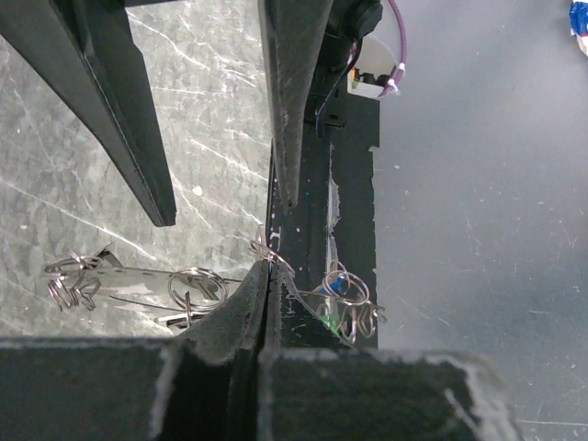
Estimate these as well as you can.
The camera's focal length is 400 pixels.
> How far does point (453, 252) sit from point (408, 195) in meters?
0.082m
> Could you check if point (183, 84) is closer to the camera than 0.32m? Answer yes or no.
no
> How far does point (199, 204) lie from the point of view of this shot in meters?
0.402m
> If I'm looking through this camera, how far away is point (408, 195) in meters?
0.460m
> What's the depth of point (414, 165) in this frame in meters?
0.475m
